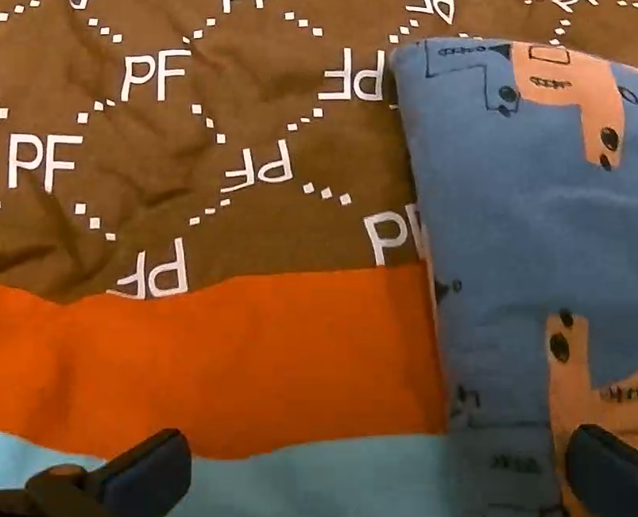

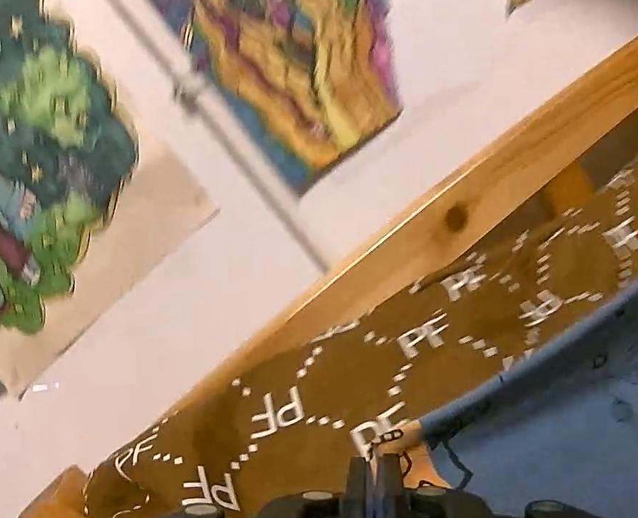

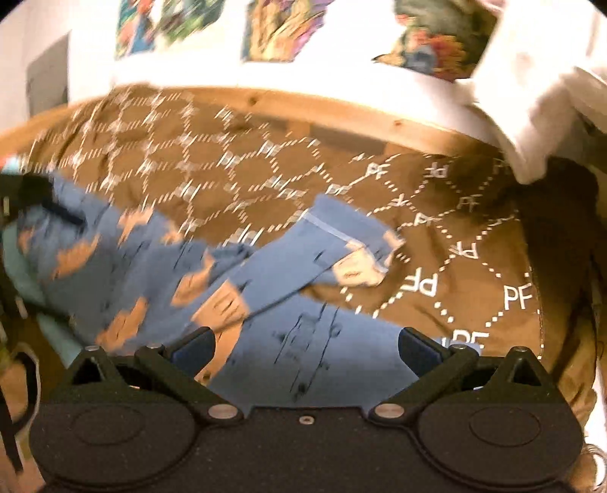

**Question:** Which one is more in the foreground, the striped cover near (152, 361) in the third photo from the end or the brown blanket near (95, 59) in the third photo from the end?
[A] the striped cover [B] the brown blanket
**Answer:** [A] the striped cover

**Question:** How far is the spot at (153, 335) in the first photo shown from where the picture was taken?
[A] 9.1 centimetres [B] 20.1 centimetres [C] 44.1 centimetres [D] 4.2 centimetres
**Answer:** [B] 20.1 centimetres

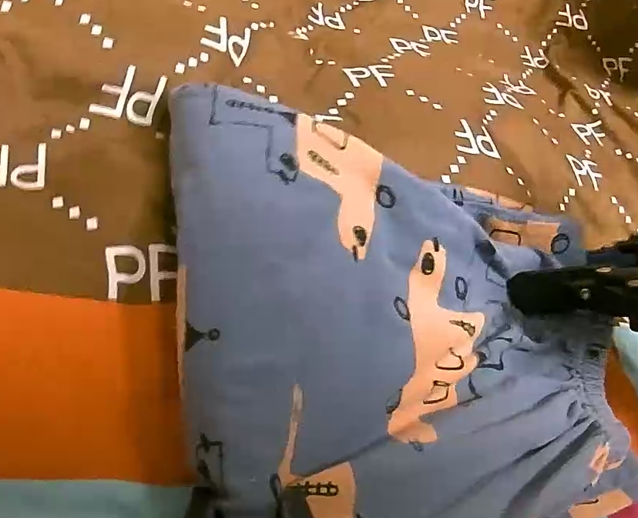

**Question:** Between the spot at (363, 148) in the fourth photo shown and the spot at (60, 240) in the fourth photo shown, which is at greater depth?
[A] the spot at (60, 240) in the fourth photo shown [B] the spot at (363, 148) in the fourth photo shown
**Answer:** [B] the spot at (363, 148) in the fourth photo shown

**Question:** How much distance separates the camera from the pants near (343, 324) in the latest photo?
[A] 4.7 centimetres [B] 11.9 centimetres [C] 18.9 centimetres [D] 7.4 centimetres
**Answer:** [C] 18.9 centimetres

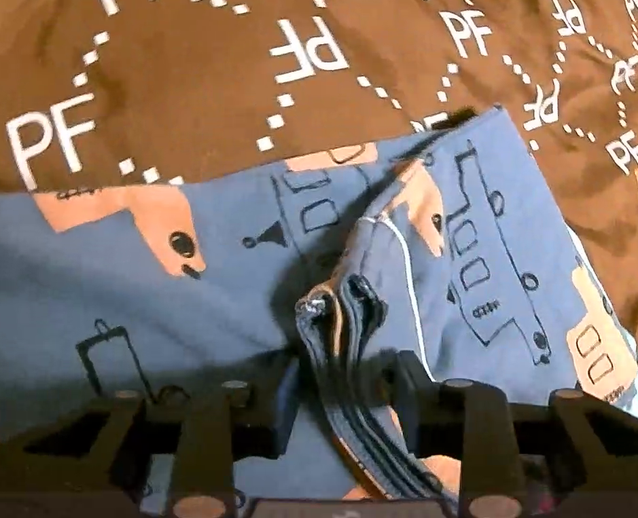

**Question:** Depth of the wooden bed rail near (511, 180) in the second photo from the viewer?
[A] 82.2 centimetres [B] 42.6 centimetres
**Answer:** [B] 42.6 centimetres

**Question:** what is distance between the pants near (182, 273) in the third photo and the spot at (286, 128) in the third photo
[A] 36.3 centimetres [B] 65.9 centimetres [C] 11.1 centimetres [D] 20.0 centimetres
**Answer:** [A] 36.3 centimetres

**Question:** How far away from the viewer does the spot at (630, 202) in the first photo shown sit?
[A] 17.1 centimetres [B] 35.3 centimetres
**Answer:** [A] 17.1 centimetres

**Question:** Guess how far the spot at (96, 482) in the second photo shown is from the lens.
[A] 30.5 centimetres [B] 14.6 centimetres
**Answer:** [A] 30.5 centimetres

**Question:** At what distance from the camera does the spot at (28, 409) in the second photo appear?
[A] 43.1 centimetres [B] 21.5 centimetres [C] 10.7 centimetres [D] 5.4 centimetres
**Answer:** [A] 43.1 centimetres

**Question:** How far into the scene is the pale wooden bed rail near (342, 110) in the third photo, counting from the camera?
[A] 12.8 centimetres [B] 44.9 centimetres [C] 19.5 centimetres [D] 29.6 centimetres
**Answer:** [B] 44.9 centimetres

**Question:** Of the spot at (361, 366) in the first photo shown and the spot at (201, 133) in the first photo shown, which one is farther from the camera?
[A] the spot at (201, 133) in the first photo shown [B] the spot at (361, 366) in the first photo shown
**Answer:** [A] the spot at (201, 133) in the first photo shown

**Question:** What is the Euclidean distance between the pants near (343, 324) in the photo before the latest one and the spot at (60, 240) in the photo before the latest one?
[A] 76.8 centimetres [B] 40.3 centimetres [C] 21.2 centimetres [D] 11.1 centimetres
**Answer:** [D] 11.1 centimetres

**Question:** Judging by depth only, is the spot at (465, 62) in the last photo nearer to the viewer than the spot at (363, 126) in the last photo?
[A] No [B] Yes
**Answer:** [A] No

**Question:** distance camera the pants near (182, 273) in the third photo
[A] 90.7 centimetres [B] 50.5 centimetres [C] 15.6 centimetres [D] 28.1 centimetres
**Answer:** [D] 28.1 centimetres

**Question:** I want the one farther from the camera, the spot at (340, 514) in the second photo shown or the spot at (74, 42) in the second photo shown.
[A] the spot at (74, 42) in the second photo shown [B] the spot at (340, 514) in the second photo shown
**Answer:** [A] the spot at (74, 42) in the second photo shown

